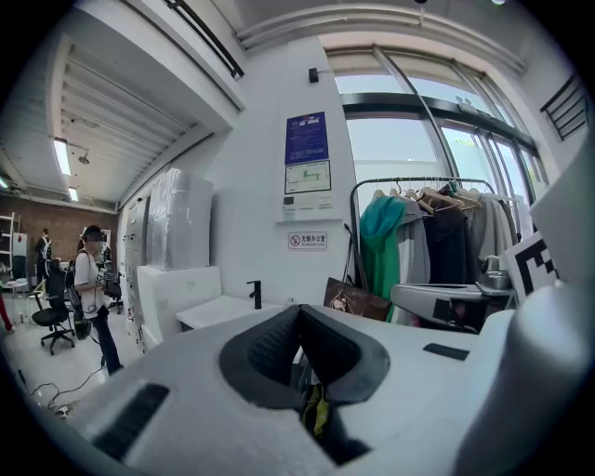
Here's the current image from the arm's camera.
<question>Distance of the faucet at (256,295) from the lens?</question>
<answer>About 80.4 centimetres</answer>
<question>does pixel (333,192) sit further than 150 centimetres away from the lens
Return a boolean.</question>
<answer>False</answer>
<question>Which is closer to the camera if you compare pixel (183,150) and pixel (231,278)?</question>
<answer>Pixel (231,278)</answer>
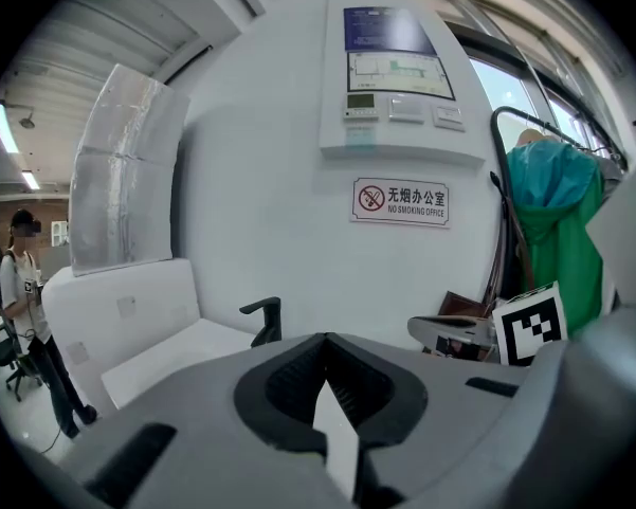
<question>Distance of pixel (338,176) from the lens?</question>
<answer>About 39.1 centimetres</answer>
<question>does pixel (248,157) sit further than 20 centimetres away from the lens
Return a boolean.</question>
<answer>True</answer>
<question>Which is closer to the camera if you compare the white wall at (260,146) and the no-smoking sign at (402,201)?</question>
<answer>The no-smoking sign</answer>
